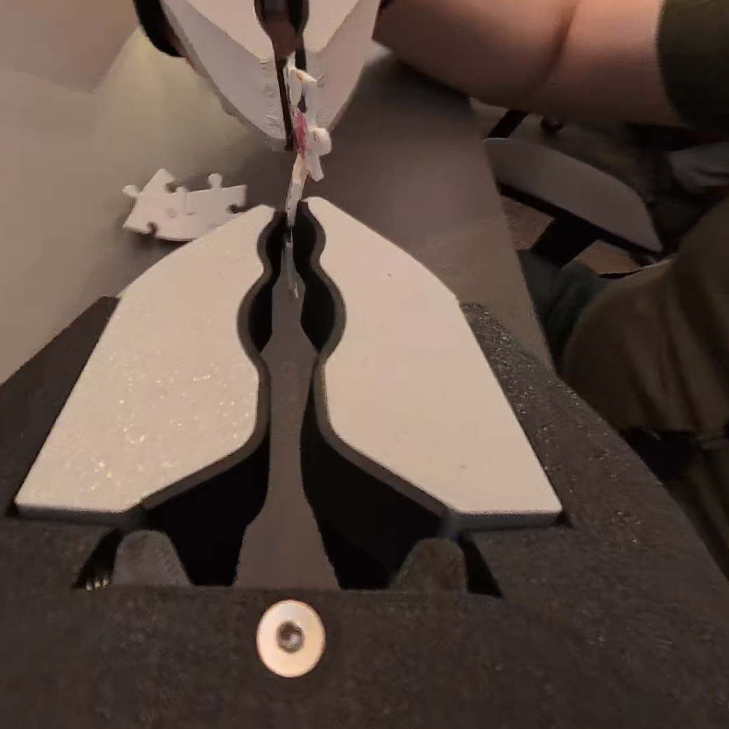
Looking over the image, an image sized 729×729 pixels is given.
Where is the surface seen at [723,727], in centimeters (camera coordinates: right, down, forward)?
(3.0, 2.9, 6.0)

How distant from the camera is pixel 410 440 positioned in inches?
3.03

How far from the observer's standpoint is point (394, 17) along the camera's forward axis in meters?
0.317

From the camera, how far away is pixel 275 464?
21.6cm

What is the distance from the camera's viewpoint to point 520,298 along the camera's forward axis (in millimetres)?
321

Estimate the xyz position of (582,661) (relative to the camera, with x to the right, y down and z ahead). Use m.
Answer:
(0.018, 0.024, 0.058)

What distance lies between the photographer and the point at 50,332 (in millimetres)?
190

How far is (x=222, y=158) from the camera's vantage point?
0.256 m

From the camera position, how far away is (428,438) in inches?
3.05

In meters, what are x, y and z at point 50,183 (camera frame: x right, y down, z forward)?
(-0.131, -0.075, 0.208)

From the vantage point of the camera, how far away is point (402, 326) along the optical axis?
93 mm

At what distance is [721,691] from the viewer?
0.062m
